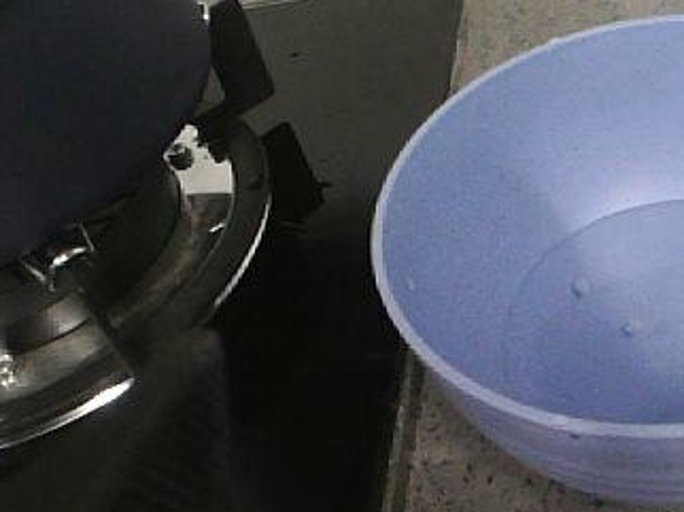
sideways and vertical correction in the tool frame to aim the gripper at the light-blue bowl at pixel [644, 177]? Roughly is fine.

Right: 6 cm; down: 7 cm.

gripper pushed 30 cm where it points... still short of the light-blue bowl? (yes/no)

No.

